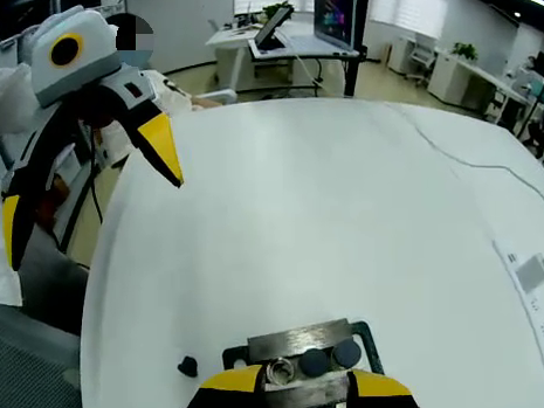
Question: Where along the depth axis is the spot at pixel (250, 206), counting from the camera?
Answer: 310 mm

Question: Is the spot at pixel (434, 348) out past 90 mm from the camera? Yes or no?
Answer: yes

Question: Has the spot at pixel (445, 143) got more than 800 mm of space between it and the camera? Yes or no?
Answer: no

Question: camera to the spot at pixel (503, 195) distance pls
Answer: 335 mm

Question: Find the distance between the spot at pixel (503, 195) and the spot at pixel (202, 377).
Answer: 575 mm

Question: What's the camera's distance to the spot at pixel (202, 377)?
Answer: 173 mm

